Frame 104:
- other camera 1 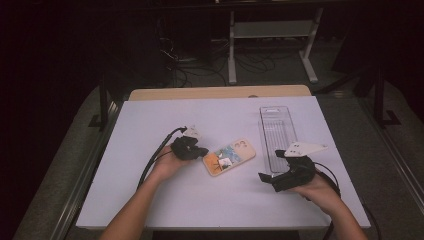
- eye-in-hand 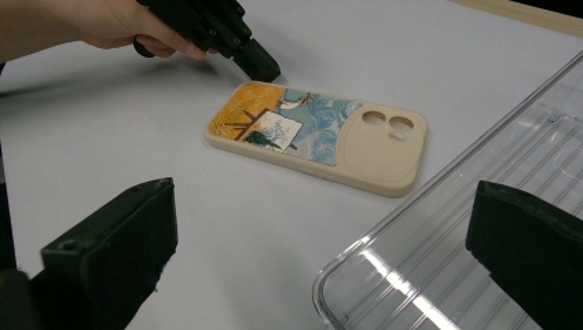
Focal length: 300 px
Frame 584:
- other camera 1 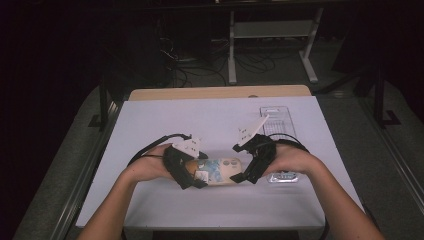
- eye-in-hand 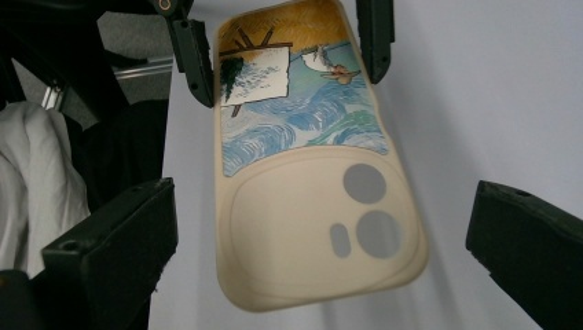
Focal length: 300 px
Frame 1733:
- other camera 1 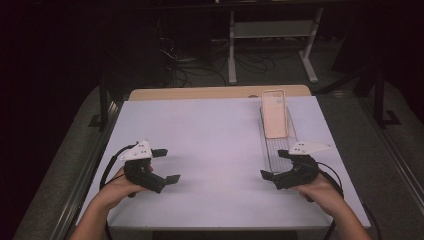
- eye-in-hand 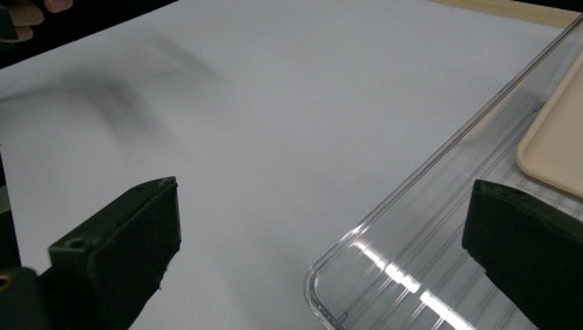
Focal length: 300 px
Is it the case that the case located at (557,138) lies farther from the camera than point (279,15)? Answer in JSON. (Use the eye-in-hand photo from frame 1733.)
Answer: {"estimate": false}
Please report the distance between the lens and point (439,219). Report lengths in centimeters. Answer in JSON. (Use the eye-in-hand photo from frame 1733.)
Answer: {"estimate_cm": 18.7}
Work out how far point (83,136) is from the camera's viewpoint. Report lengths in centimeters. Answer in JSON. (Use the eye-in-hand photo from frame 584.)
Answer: {"estimate_cm": 35.5}
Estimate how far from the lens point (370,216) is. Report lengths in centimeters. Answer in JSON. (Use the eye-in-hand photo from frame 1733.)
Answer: {"estimate_cm": 19.2}
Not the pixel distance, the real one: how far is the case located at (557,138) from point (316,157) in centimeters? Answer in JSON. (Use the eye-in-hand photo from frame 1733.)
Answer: {"estimate_cm": 16.2}
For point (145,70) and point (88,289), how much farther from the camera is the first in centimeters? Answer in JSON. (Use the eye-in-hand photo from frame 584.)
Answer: {"estimate_cm": 92.9}
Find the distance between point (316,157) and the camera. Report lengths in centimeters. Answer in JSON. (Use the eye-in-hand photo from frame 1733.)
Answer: {"estimate_cm": 23.8}
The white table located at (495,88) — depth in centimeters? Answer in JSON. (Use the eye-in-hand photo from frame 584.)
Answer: {"estimate_cm": 25.7}
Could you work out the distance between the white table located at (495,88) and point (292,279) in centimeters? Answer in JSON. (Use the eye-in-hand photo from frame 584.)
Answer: {"estimate_cm": 25.7}
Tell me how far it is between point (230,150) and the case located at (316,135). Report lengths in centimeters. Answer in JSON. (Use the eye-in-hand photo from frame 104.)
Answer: {"estimate_cm": 7.1}
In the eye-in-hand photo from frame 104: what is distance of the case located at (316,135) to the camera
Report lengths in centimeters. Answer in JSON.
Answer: {"estimate_cm": 22.8}
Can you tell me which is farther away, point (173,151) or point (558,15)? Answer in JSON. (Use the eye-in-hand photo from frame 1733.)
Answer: {"estimate": "point (558,15)"}
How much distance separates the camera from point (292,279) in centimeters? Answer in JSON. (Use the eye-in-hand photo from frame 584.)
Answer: {"estimate_cm": 10.5}
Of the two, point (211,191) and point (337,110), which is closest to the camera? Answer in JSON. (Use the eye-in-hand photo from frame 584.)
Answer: {"estimate": "point (337,110)"}
